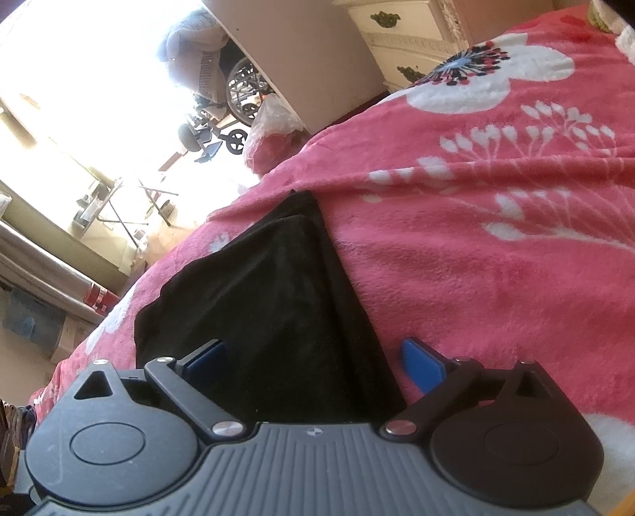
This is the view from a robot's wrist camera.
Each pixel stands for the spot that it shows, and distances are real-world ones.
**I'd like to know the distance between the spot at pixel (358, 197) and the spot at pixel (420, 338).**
I'd say 108mm.

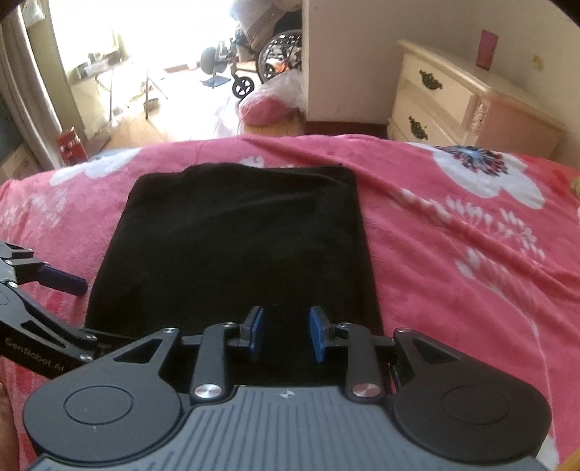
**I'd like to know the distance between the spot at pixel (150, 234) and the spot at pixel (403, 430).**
I'd say 229mm.

